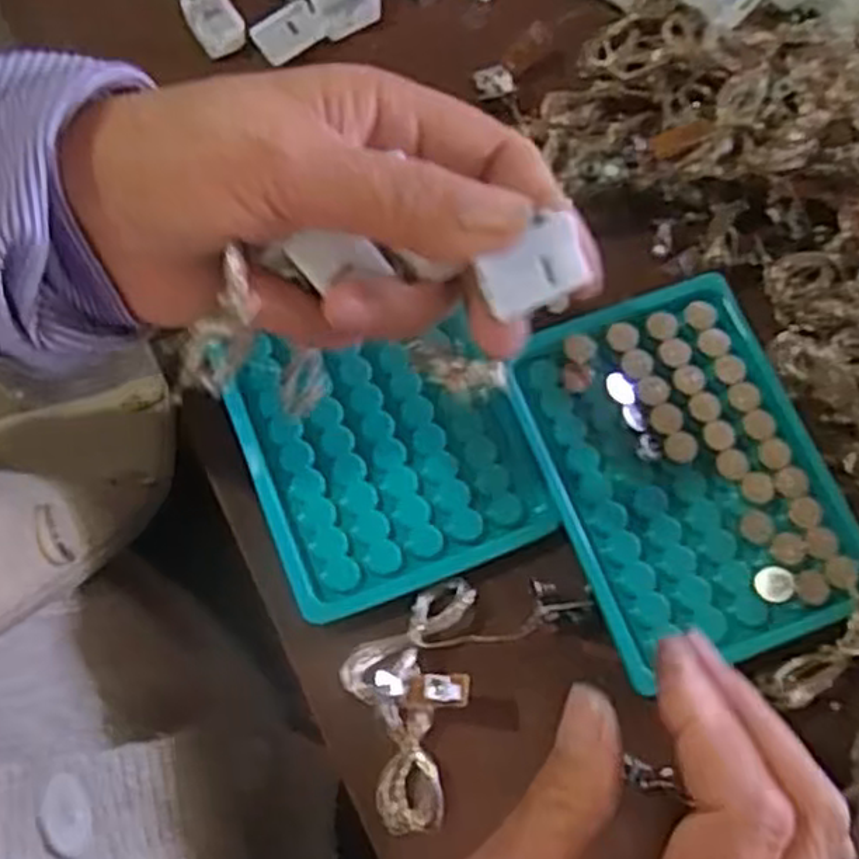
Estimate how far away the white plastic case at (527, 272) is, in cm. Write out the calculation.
Endpoints: (479, 288), (585, 235)
Physical size ≈ 3.0 cm
Size in the image = √((585 − 479)² + (288 − 235)²) = 119 px
Focal length ≈ 950 px
Depth = focal length × physical size ÷ size in the image = 950 × 3.0 ÷ 119 = 23.9 cm
